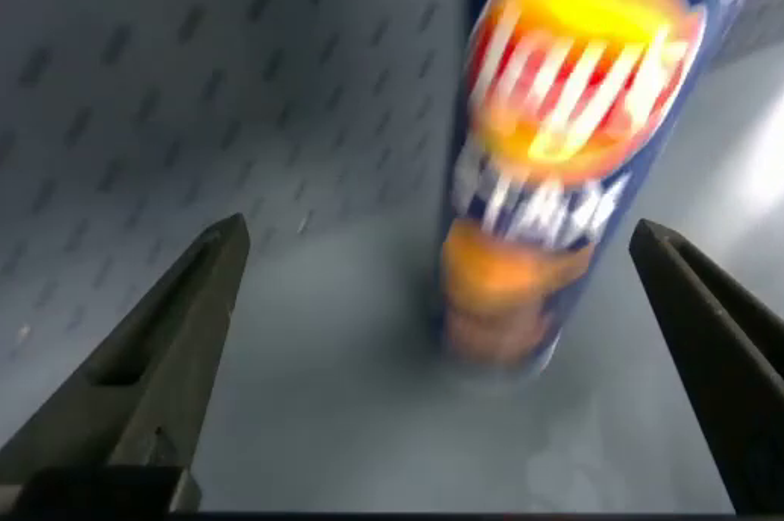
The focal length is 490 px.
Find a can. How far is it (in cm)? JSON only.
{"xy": [586, 43], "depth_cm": 9.9}
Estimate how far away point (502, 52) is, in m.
0.11
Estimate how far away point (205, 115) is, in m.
0.22
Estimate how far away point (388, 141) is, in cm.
28.5
